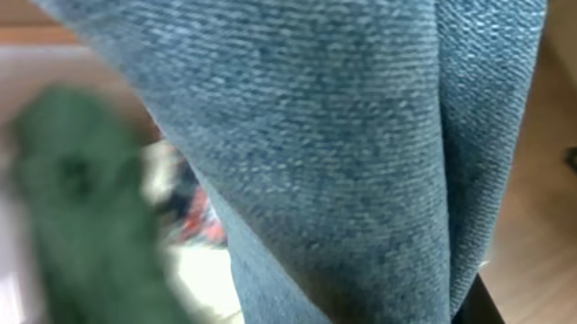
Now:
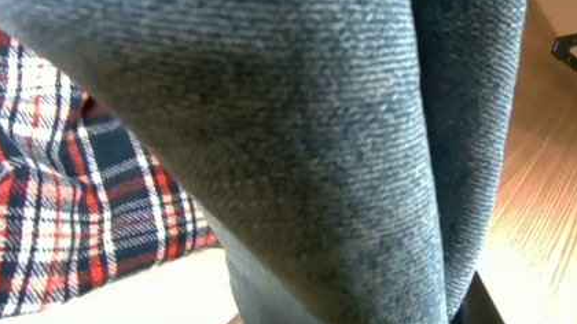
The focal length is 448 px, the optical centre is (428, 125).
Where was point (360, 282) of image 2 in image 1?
moved
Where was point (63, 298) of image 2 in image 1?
[217, 247]
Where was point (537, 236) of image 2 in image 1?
out of view
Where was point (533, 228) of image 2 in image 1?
out of view
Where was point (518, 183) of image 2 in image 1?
[557, 287]
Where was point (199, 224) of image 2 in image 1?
hidden
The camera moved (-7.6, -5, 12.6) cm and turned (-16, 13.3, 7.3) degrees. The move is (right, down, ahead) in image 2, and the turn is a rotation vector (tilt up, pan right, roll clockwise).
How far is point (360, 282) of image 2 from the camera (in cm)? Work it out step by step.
In image 1: it moved, so can't triangulate
Estimated depth ≈ 5.9 cm
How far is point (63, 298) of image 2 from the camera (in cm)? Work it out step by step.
In image 1: (217, 247)
Lens distortion: small
With the camera's turn undone = (217, 247) rotated by (16, -13.3, -7.3) degrees = (98, 162)
Parallax in y = 162 − 298 = -136 px
Pixels from centre = 162 − 125 = 37 px
Depth = (focal length × move down − pixels from centre × move ahead) / parallax = (448 × (-5) − 37 × 12.6) / (-136) = (-2240 − 466.2) / (-136) = -2706.2 / (-136) = 19.9 cm
